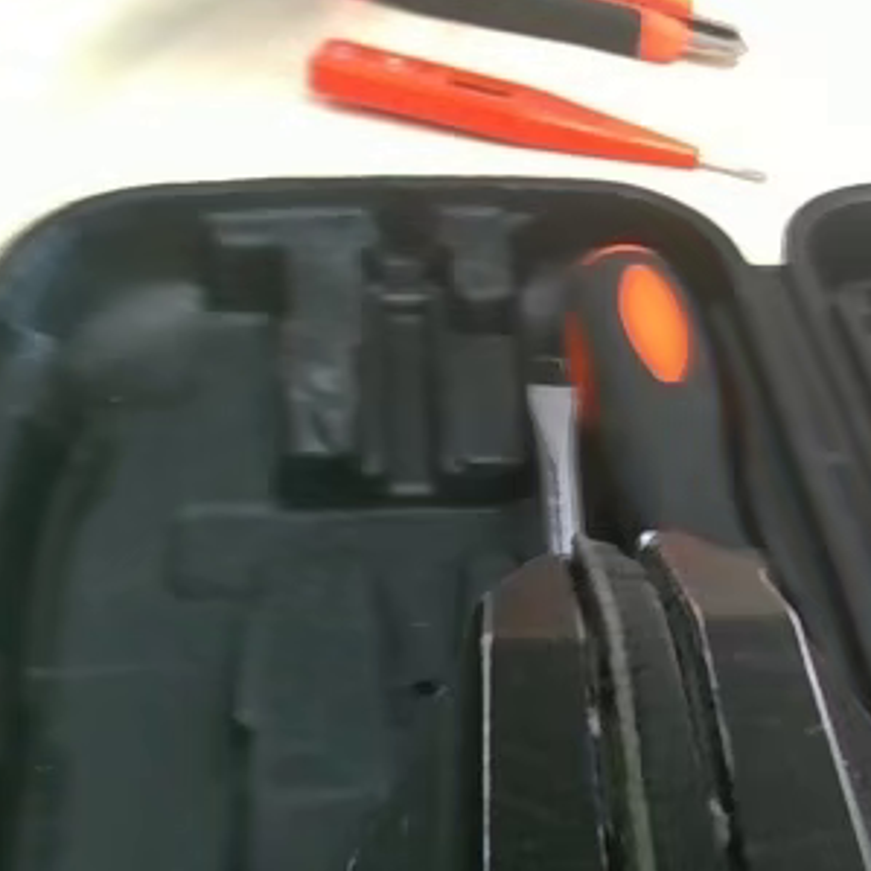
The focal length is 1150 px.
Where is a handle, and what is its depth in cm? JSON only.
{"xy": [642, 362], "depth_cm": 20.2}
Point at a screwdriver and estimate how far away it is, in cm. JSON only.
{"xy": [356, 74], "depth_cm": 30.5}
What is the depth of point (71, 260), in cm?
22.0
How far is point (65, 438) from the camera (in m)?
0.20
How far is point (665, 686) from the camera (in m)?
0.07
